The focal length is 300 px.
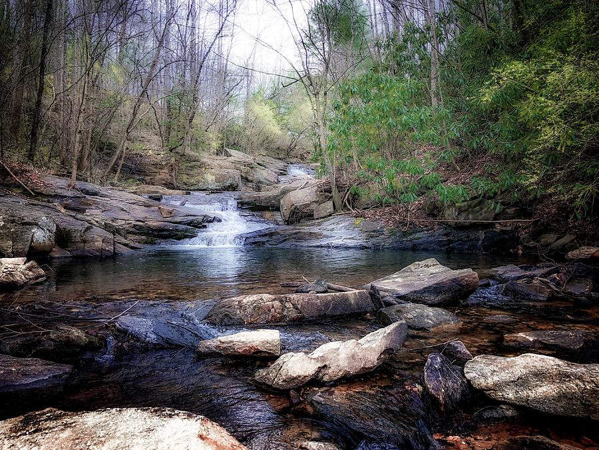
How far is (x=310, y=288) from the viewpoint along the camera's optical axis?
15.0 ft

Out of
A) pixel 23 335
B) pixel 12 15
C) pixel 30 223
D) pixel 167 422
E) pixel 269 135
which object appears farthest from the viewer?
pixel 269 135

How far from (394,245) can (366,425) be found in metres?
9.39

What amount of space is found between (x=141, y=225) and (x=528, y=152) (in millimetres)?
12029

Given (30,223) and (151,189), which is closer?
(30,223)

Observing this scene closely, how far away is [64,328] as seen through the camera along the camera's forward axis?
9.71 feet

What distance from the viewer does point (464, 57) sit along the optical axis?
9.70m

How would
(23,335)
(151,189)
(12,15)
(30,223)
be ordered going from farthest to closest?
(151,189)
(12,15)
(30,223)
(23,335)

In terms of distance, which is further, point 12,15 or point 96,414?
point 12,15

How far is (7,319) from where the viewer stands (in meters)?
3.52

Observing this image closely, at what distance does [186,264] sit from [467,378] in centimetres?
725

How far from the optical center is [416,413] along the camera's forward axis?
6.40ft

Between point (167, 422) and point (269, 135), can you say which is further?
point (269, 135)

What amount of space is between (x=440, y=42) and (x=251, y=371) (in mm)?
11863

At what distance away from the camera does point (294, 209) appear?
590 inches

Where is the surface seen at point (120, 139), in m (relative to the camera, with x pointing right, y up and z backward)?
(-10.15, 4.82, -17.22)

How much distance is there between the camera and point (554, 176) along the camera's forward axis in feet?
22.5

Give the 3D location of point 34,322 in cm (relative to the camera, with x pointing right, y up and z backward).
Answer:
(-302, -111, -347)

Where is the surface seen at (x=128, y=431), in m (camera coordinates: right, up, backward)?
(-0.71, -0.86, -1.27)

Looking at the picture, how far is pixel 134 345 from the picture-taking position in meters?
2.99

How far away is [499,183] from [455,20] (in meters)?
6.42

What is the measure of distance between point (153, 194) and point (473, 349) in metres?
16.6

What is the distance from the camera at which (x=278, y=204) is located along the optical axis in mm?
16938
